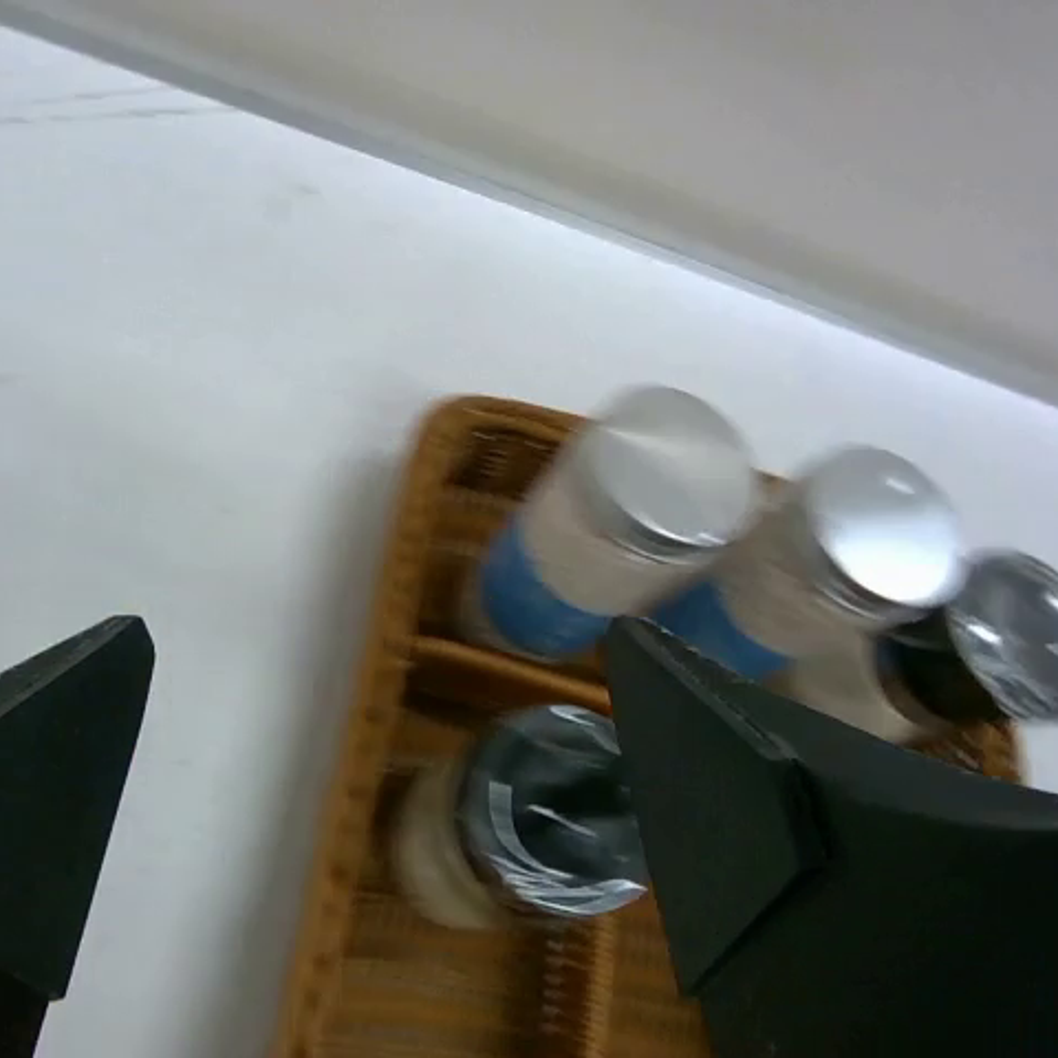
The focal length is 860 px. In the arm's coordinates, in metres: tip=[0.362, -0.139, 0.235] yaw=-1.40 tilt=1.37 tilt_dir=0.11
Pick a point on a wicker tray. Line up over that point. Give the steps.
Wicker tray: pixel (386, 986)
Going straight down, the gripper lands at: (235, 831)
Error right in the picture ≈ 0.061 m
Error up in the picture ≈ -0.055 m
Picture right, in the arm's axes = (cos(yaw), sin(yaw)) = (cos(-1.40), sin(-1.40)) = (0.170, -0.985)
Picture up, in the arm's axes = (-sin(yaw), cos(yaw)) = (0.985, 0.170)
Move = error right * picture right + error up * picture up = 0.061 * (0.170, -0.985) + (-0.055) * (0.985, 0.170) = (-0.044, -0.069) m
New position = tip + move = (0.362, -0.139) + (-0.044, -0.069) = (0.318, -0.208) m
Length of the move = sqrt((-0.044)^2 + (-0.069)^2) = 0.082 m
Lined up to begin with (within 0.02 m)? 0.082 >= 0.02, so no
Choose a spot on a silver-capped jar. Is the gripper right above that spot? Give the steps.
Silver-capped jar: pixel (646, 494)
Going straight down, the gripper lands at: (235, 831)
Error right in the picture ≈ 0.099 m
Error up in the picture ≈ 0.077 m
Picture right, in the arm's axes = (cos(yaw), sin(yaw)) = (cos(-1.40), sin(-1.40)) = (0.170, -0.985)
Picture up, in the arm's axes = (-sin(yaw), cos(yaw)) = (0.985, 0.170)
Move = error right * picture right + error up * picture up = 0.099 * (0.170, -0.985) + 0.077 * (0.985, 0.170) = (0.093, -0.084) m
New position = tip + move = (0.362, -0.139) + (0.093, -0.084) = (0.455, -0.223) m
Length of the move = sqrt(0.093^2 + (-0.084)^2) = 0.125 m
Lined up (within 0.02 m)? 0.125 >= 0.02, so no
